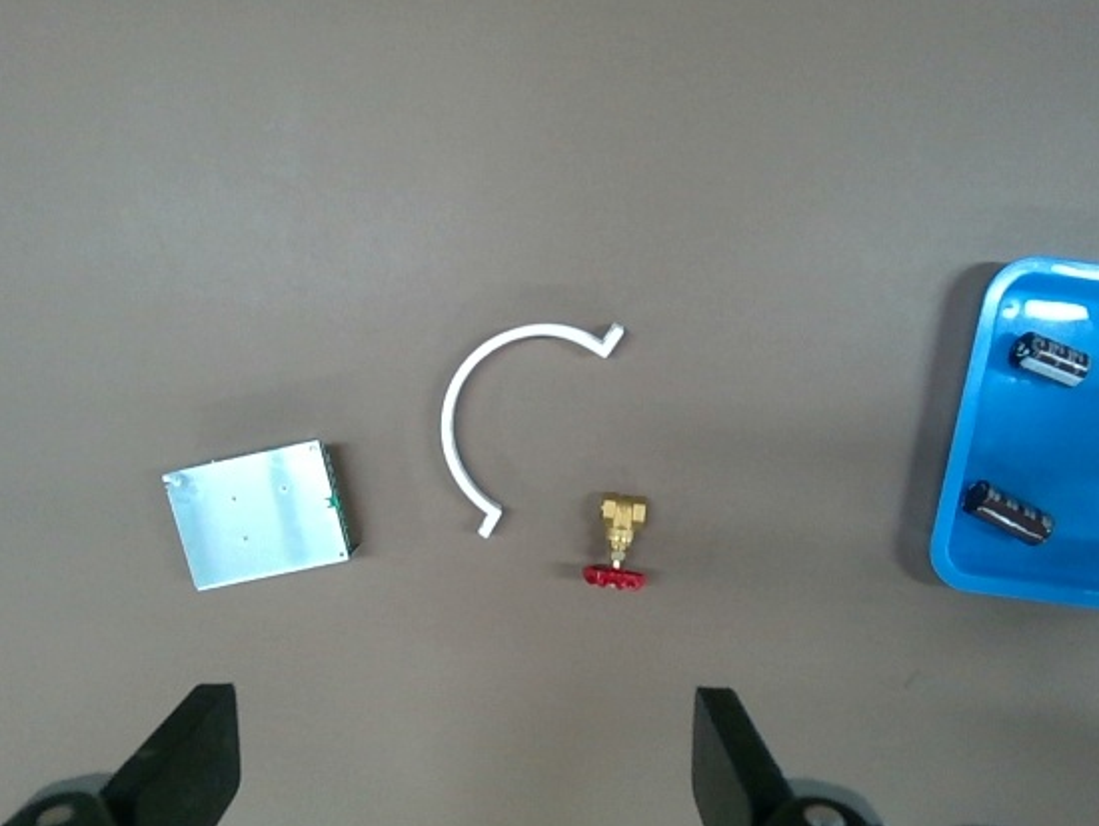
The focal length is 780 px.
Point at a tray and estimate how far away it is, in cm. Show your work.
Pixel: (1060, 447)
Endpoints: (1036, 598), (1078, 262)
Size in pixels = sqrt((1078 - 1036)^2 + (598 - 262)^2) = 339 px
Actual size ≈ 26.2 cm
Depth = focal length * actual size / size in pixels = 780 * 26.2 / 339 = 60.3 cm
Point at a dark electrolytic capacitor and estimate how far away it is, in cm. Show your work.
Pixel: (984, 503)
Endpoints: (967, 492), (1048, 535)
Size in pixels = sqrt((1048 - 967)^2 + (535 - 492)^2) = 92 px
Actual size ≈ 6.8 cm
Depth = focal length * actual size / size in pixels = 780 * 6.8 / 92 = 57.7 cm
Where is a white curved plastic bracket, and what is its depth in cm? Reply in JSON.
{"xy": [602, 347], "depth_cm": 59.9}
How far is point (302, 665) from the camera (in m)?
0.667
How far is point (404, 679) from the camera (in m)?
0.668
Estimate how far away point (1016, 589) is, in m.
0.613
